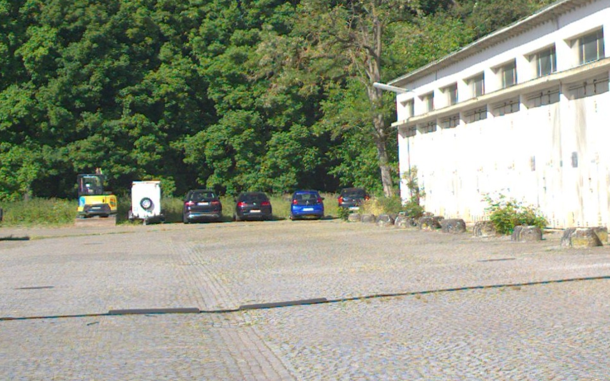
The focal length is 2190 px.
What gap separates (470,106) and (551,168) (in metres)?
12.0

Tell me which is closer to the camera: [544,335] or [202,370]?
[202,370]

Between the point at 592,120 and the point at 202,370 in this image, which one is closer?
the point at 202,370

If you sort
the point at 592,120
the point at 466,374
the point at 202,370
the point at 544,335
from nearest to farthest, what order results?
the point at 466,374, the point at 202,370, the point at 544,335, the point at 592,120

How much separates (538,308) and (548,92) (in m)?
35.0

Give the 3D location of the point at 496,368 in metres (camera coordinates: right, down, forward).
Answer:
(1.58, 1.46, 17.97)

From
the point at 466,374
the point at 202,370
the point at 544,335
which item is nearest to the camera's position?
the point at 466,374

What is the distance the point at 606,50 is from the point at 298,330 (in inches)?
1154

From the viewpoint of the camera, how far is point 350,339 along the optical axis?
73.8ft

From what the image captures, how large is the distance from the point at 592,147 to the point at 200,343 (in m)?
33.1

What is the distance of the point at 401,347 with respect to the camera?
67.9 feet

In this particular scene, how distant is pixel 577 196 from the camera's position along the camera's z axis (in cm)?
5680

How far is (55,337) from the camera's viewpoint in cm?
2424

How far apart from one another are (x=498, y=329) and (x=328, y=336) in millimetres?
1948

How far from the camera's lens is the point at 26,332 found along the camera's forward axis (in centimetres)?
2564

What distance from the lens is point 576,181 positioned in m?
56.7

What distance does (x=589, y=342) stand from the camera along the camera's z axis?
20.0 meters

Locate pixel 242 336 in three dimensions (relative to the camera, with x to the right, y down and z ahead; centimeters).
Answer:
(-69, 161, 2421)

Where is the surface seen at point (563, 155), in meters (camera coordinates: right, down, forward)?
(6.95, -0.93, 58.55)

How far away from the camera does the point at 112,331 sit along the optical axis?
2535 centimetres

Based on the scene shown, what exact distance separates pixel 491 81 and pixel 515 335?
1980 inches

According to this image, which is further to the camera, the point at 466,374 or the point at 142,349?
the point at 142,349

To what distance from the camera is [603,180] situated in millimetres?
53124
